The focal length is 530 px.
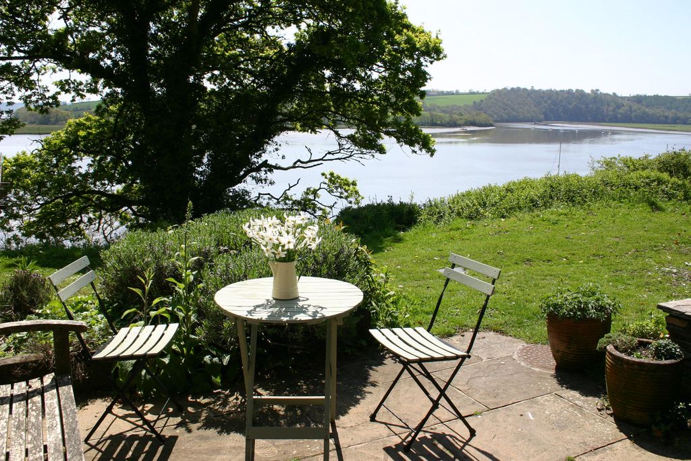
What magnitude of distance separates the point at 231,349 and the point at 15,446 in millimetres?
1825

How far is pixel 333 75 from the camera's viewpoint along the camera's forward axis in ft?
42.6

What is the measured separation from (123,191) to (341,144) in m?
5.66

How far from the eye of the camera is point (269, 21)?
43.0 ft

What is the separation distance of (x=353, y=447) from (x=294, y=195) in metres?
11.6

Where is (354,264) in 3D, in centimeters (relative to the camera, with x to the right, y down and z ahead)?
(8, 32, 487)

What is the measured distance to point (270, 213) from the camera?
19.5ft

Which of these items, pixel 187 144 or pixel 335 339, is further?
pixel 187 144

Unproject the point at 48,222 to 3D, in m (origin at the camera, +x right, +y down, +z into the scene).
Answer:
(-7.21, -0.20, 12.89)

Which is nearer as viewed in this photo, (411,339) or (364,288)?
(411,339)

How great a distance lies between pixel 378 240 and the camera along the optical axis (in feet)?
35.2

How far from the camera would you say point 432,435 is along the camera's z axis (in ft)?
11.0

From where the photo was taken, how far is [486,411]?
3.64 m

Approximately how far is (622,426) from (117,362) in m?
3.49

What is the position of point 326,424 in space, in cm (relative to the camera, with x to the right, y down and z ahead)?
(-11, 107, 292)

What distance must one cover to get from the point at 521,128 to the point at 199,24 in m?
34.8

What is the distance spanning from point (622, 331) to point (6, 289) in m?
5.61

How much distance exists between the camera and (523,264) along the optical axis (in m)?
7.91

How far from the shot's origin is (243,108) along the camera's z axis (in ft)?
41.3

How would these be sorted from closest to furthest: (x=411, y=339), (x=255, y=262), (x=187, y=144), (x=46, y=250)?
(x=411, y=339)
(x=255, y=262)
(x=46, y=250)
(x=187, y=144)

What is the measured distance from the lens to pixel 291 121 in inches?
534

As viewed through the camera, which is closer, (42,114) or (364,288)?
(364,288)

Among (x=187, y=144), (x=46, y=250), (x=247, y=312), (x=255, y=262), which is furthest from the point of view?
(x=187, y=144)
